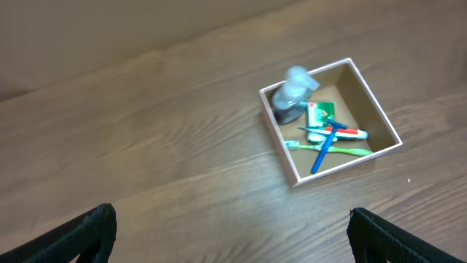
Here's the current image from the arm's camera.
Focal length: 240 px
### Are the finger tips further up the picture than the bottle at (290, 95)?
no

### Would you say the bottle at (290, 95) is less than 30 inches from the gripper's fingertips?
yes

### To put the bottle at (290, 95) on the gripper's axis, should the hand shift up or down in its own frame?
down

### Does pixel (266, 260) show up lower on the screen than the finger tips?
yes

